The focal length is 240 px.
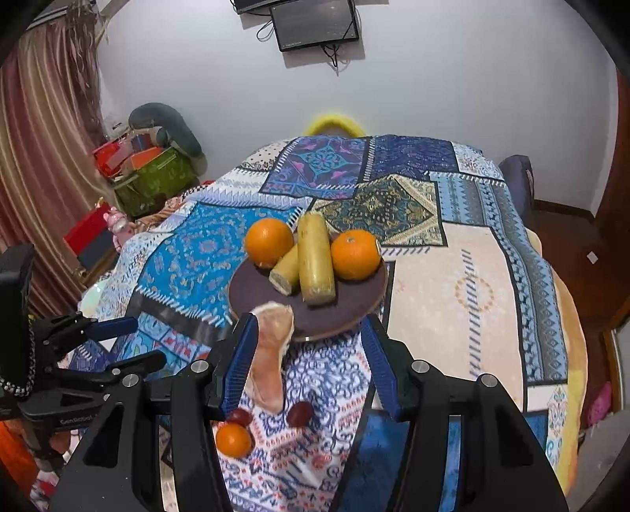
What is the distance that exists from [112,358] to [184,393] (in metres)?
0.367

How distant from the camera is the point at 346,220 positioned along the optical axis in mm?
391

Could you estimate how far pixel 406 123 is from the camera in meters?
1.062

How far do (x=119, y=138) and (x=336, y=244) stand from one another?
197.5 cm

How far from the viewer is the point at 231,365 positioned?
0.259ft

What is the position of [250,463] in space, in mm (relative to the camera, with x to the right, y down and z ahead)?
(-52, 182, 158)

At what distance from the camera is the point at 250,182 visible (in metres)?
0.517

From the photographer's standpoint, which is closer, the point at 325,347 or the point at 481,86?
the point at 325,347

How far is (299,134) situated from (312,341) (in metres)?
1.301

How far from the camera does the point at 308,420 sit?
0.602 ft

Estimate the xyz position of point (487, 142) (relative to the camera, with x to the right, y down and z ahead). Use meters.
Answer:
(1.005, -0.664, 0.962)

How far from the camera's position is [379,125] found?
3.661 feet

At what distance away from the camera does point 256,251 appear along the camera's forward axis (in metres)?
0.304

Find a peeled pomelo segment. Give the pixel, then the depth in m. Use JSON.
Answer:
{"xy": [272, 351], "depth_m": 0.207}

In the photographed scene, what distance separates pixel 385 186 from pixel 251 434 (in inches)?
16.57

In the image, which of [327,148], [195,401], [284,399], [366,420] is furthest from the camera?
[327,148]

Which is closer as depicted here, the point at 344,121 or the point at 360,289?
the point at 360,289

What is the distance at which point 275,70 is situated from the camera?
99.4 cm

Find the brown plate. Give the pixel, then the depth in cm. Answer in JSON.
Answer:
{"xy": [346, 314], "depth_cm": 24.7}
